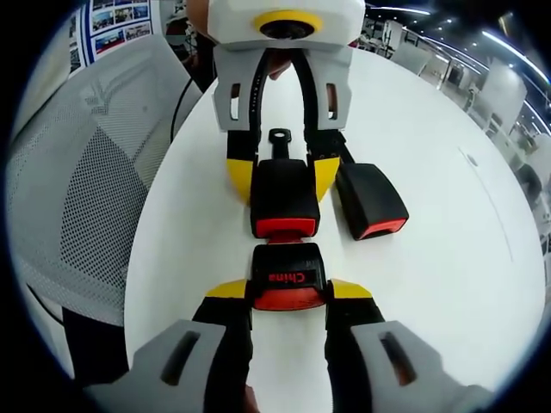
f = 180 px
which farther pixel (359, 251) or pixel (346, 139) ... Pixel (346, 139)
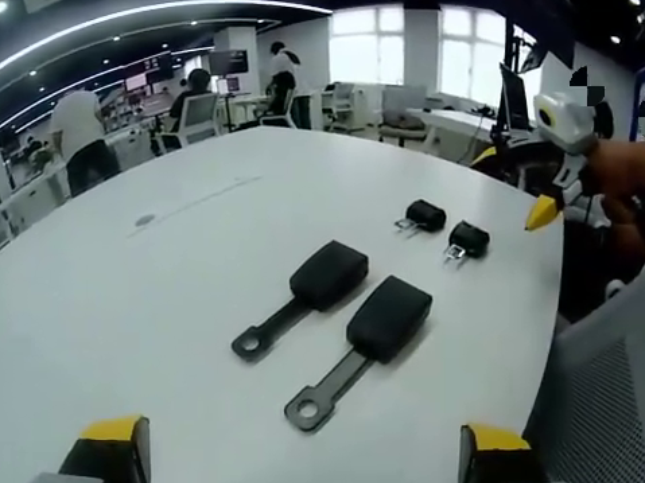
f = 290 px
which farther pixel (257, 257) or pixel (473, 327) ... Pixel (257, 257)
